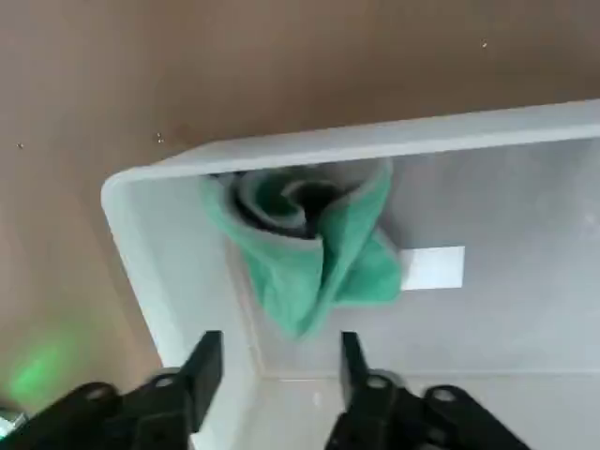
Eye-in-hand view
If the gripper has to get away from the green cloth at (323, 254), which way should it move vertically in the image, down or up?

down

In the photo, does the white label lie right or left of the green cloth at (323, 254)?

right

